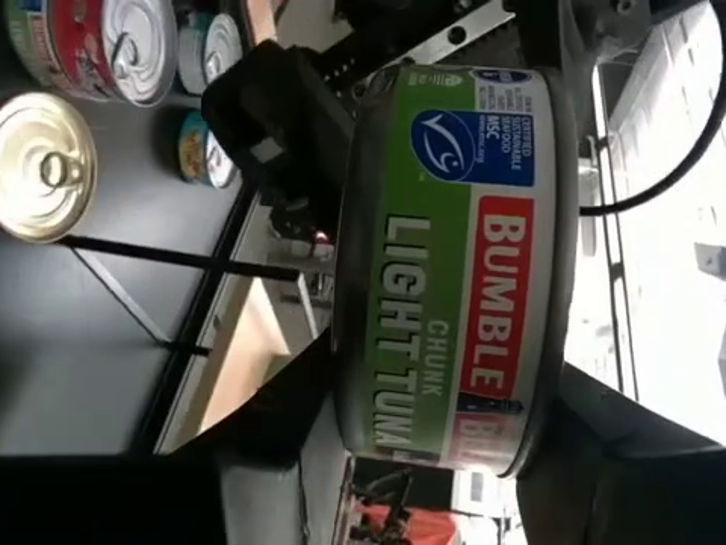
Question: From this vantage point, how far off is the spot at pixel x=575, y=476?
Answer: 6.5cm

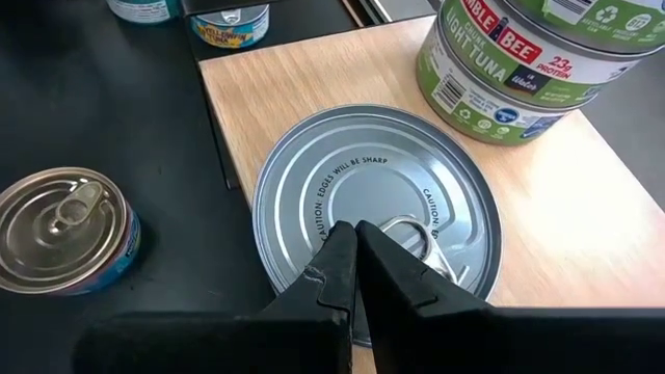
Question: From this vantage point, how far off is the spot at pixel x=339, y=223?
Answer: 10.6cm

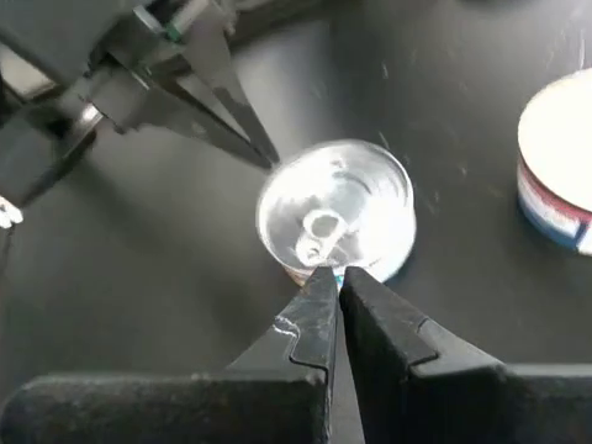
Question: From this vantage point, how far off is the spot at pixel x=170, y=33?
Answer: 17.3cm

